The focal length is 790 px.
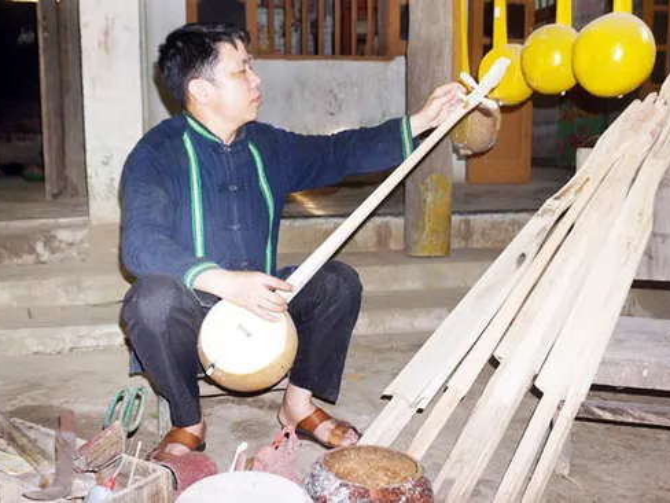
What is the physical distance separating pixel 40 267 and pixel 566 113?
775cm

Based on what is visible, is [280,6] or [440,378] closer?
[440,378]

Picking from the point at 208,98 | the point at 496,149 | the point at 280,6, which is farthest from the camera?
the point at 280,6

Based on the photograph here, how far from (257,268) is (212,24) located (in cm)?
81

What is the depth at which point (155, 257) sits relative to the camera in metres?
2.25

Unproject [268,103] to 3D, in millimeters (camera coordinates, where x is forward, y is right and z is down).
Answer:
(7708, -652, -1444)

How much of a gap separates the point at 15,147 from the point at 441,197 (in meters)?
7.95

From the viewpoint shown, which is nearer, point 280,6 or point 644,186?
point 644,186

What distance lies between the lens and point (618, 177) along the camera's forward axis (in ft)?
8.21

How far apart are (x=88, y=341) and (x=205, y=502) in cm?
247

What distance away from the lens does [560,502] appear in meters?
2.30

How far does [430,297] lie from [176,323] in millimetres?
2296

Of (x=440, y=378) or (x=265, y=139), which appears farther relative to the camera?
(x=265, y=139)

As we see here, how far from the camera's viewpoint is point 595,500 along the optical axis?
2.31m

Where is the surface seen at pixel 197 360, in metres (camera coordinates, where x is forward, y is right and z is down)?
(2.44, -0.43, 0.34)

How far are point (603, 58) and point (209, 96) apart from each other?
1.19m

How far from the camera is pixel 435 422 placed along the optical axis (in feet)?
7.11

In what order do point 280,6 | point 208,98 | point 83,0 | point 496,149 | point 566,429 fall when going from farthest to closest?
point 280,6 > point 496,149 > point 83,0 > point 208,98 > point 566,429

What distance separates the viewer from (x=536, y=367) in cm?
228

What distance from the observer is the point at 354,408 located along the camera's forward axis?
3125 mm

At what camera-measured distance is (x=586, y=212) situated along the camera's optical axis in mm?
2492

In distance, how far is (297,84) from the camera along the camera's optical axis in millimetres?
7772

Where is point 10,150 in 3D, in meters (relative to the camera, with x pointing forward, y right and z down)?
(10.61, -4.40, -1.37)
